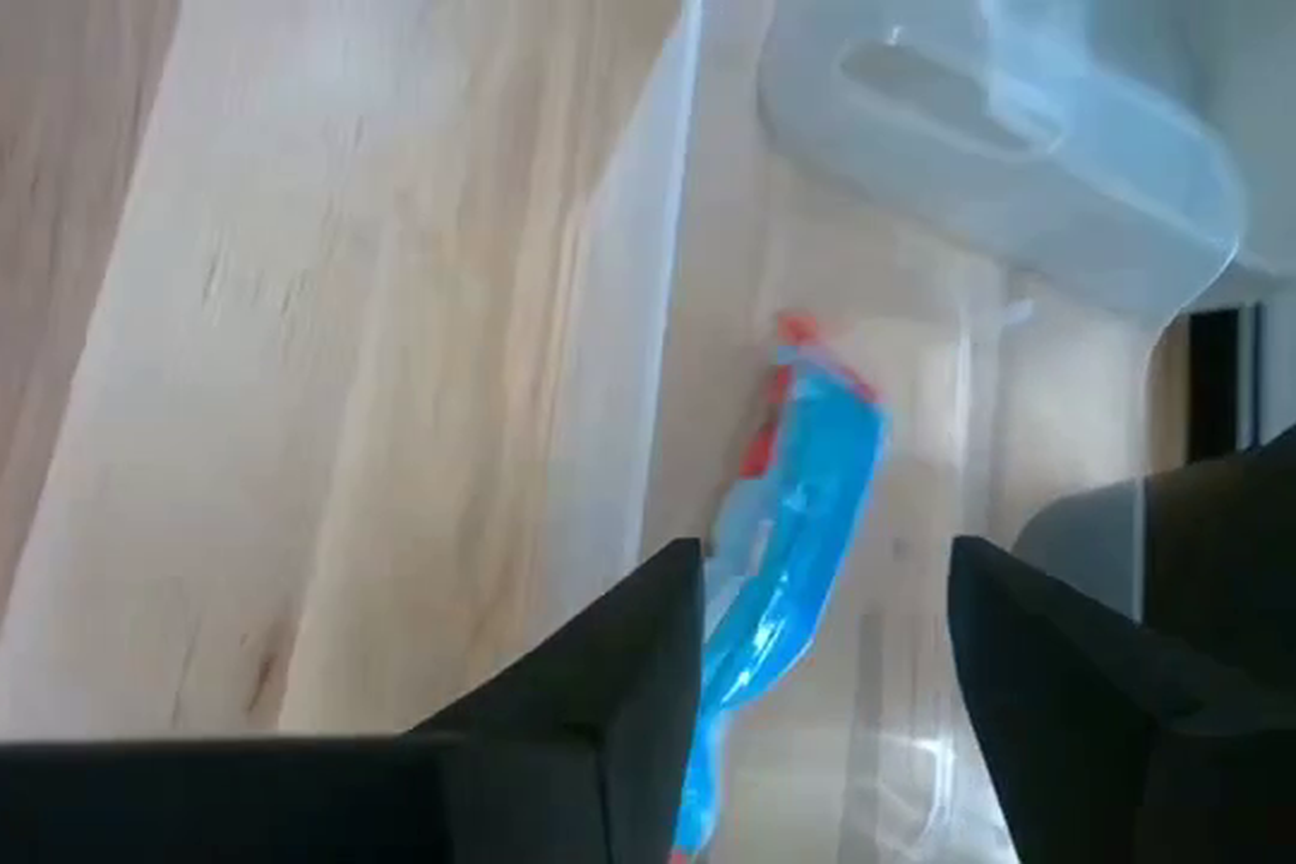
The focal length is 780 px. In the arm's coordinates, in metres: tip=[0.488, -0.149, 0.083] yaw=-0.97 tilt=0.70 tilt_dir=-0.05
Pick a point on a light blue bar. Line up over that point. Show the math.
Light blue bar: pixel (798, 529)
Spot straight below the gripper: (628, 569)
Error right in the picture ≈ 0.032 m
Error up in the picture ≈ 0.010 m
Picture right, in the arm's axes = (cos(yaw), sin(yaw)) = (cos(-0.97), sin(-0.97)) = (0.565, -0.825)
Picture up, in the arm's axes = (-sin(yaw), cos(yaw)) = (0.825, 0.565)
Move = error right × picture right + error up × picture up = 0.032 × (0.565, -0.825) + 0.010 × (0.825, 0.565) = (0.026, -0.021) m
New position = tip + move = (0.488, -0.149) + (0.026, -0.021) = (0.514, -0.170) m
Length of the move = √(0.026² + (-0.021)²) = 0.033 m
Lined up before the move (within 0.02 m)? 0.033 ≥ 0.02, so no
